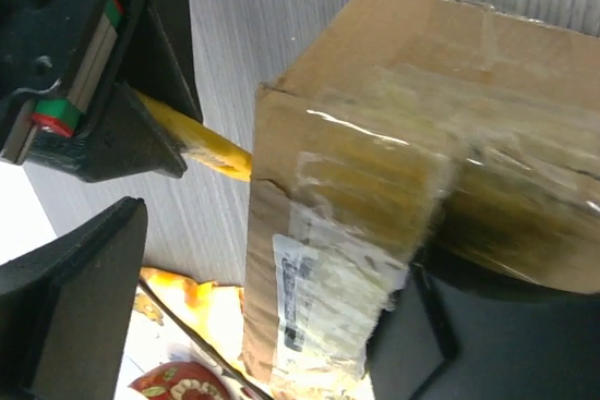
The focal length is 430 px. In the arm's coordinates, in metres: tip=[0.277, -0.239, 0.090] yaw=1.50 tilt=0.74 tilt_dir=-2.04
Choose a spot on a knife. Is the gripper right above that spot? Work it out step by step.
Knife: pixel (208, 143)
Going straight down, the gripper lands at: (348, 121)
Error right in the picture ~ -0.018 m
Error up in the picture ~ 0.017 m, ignoring height (the point only appears below the landing spot because of the viewpoint)
Picture right, in the arm's axes = (cos(yaw), sin(yaw)) = (cos(1.50), sin(1.50)) = (0.071, 0.997)
Picture up, in the arm's axes = (-sin(yaw), cos(yaw)) = (-0.997, 0.071)
Move = error right * picture right + error up * picture up = -0.018 * (0.071, 0.997) + 0.017 * (-0.997, 0.071) = (-0.018, -0.017) m
Target = tip + move = (0.277, -0.239) + (-0.018, -0.017) = (0.259, -0.256) m
Length of the move = sqrt((-0.018)**2 + (-0.017)**2) = 0.025 m
Lined up (within 0.02 m)? 0.025 >= 0.02, so no
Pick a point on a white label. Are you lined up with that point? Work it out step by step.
White label: pixel (323, 299)
Going straight down, the gripper lands at: (348, 121)
Error right in the picture ~ 0.045 m, ignoring height (the point only appears left of the landing spot because of the viewpoint)
Error up in the picture ~ 0.011 m, ignoring height (the point only appears below the landing spot because of the viewpoint)
Picture right, in the arm's axes = (cos(yaw), sin(yaw)) = (cos(1.50), sin(1.50)) = (0.071, 0.997)
Picture up, in the arm's axes = (-sin(yaw), cos(yaw)) = (-0.997, 0.071)
Move = error right * picture right + error up * picture up = 0.045 * (0.071, 0.997) + 0.011 * (-0.997, 0.071) = (-0.008, 0.046) m
Target = tip + move = (0.277, -0.239) + (-0.008, 0.046) = (0.269, -0.193) m
Length of the move = sqrt((-0.008)**2 + 0.046**2) = 0.047 m
Lined up (within 0.02 m)? 0.047 >= 0.02, so no
